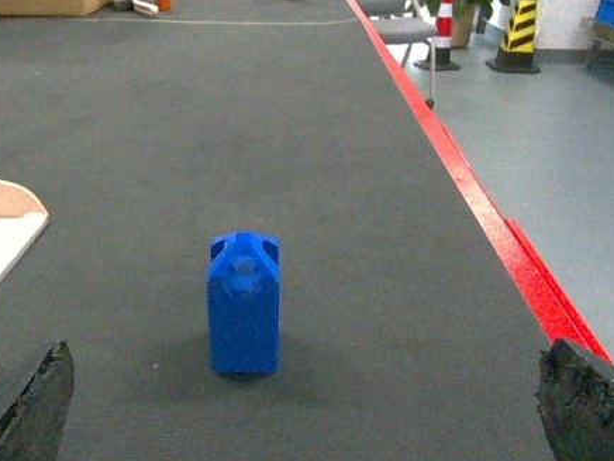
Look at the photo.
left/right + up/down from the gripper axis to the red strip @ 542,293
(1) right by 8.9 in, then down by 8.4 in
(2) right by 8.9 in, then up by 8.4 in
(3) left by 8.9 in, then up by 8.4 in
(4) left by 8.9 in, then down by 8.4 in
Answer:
1
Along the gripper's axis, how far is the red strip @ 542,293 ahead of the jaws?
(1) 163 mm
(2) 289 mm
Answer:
2
